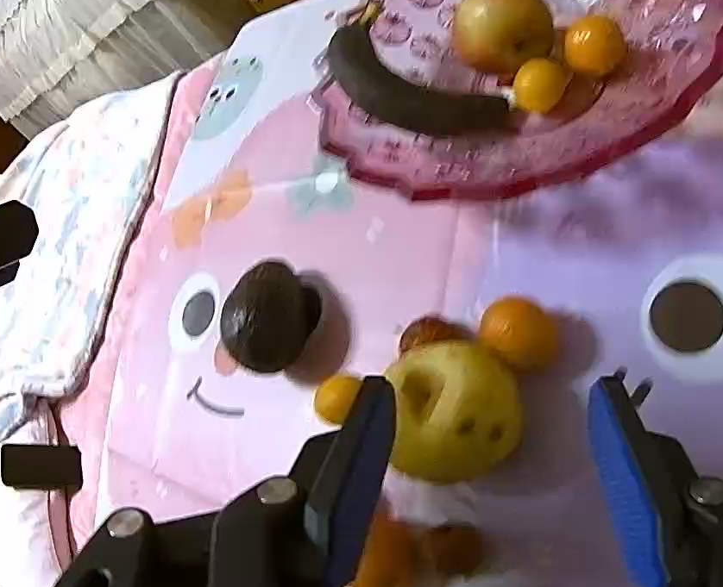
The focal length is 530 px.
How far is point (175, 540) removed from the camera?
81 millimetres

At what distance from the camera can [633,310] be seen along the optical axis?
9.44 inches

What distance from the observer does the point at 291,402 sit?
34.1cm

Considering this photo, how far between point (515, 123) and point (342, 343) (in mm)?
180

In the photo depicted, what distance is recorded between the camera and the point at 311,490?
88 millimetres

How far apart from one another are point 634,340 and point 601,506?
0.280 feet

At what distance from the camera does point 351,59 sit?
1.046ft

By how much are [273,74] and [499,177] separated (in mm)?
352

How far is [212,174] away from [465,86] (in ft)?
0.86

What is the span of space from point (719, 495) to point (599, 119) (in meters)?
0.27

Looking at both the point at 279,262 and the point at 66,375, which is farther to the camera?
the point at 66,375

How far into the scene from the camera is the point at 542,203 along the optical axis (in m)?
0.29

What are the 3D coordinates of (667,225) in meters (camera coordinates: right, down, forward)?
(0.160, -0.035, 0.243)

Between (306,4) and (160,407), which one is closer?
(160,407)

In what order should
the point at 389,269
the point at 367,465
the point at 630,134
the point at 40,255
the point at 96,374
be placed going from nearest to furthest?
1. the point at 367,465
2. the point at 630,134
3. the point at 389,269
4. the point at 96,374
5. the point at 40,255

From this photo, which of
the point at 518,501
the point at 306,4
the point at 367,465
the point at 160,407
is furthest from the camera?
the point at 306,4

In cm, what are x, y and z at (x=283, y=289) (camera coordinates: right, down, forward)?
(-4.9, -0.2, 33.0)

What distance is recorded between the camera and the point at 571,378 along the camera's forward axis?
0.25m

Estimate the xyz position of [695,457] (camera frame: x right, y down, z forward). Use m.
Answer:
(0.149, 0.081, 0.200)

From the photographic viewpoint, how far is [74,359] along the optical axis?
74.7 centimetres

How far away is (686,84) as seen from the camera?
0.20 metres

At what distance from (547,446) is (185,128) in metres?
0.78

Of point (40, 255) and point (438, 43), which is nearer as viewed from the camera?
point (438, 43)
